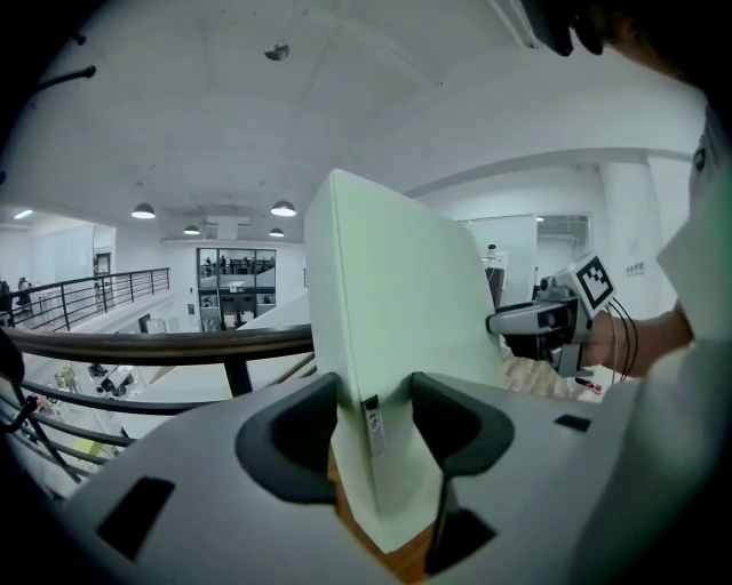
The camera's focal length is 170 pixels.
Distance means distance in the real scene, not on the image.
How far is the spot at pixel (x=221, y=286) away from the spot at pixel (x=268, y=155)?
17 feet.
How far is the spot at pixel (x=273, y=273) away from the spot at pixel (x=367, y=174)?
18 feet.
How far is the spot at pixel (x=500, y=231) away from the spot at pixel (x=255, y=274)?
25 feet.
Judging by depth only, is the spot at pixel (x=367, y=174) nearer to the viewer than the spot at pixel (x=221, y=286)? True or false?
True.
